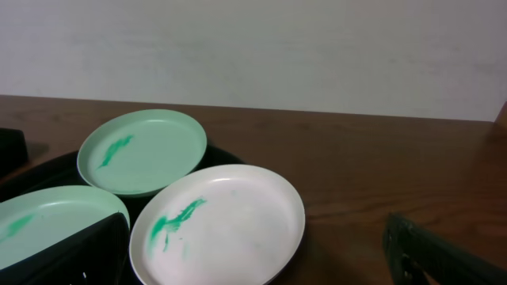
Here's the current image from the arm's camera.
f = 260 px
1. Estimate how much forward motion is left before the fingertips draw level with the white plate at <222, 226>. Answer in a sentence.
The remaining forward travel before the fingers are even with the white plate at <222, 226> is 6.1 in.
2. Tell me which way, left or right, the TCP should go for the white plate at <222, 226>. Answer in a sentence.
Relative to the gripper, the white plate at <222, 226> is on the left.
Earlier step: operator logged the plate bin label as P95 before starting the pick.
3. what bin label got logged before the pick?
P95
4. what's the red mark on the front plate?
The mark on the front plate is green, not red, and looks like a smear or brushstroke.
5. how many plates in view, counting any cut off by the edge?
three
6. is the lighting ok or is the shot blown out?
Lighting is okay, a bit dim and soft, and the plates aren't blown out.
